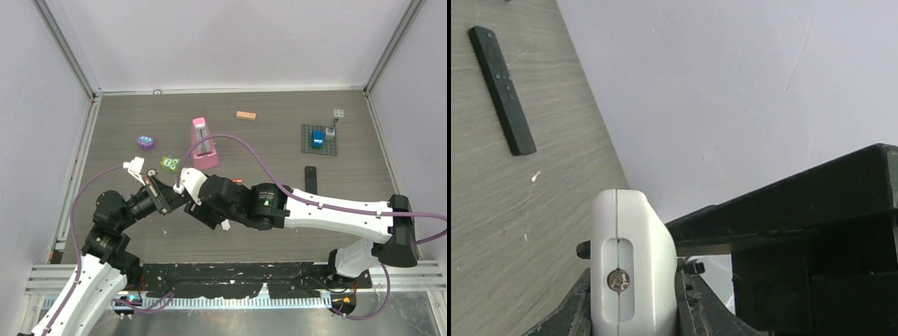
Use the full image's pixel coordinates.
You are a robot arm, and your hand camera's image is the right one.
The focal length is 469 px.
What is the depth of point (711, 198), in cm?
85.3
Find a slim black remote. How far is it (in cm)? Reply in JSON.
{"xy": [501, 89], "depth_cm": 52.8}
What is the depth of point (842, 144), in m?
0.774
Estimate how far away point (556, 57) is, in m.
0.716
